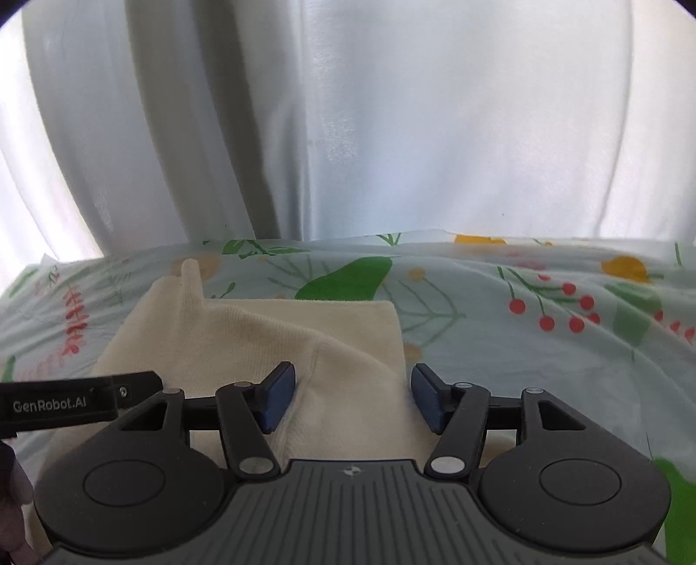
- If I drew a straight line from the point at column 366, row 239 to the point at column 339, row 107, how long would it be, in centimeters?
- 14.4 centimeters
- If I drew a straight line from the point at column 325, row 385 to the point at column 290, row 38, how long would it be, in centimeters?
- 27.7 centimeters
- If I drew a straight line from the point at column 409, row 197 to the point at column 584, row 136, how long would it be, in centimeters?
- 20.2 centimeters
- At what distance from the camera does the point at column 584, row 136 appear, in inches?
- 9.2 inches
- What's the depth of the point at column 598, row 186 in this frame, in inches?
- 10.5 inches
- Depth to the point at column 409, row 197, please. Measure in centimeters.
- 32.0 centimeters
